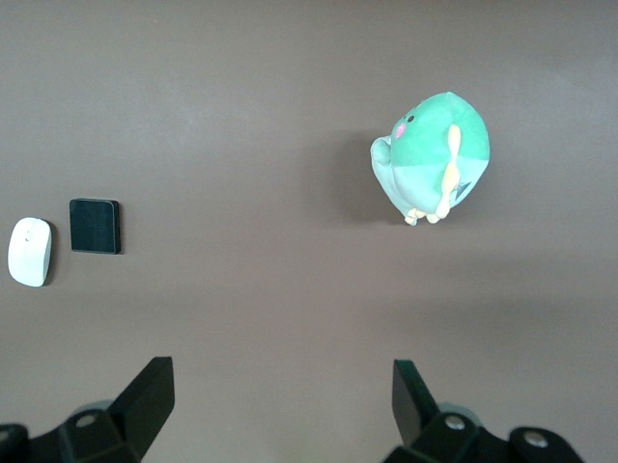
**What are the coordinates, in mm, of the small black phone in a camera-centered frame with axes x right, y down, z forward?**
-339, -11, 582

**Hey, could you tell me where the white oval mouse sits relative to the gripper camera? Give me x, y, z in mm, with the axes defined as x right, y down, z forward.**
-449, 31, 588

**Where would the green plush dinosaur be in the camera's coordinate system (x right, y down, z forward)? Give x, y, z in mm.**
123, -79, 379

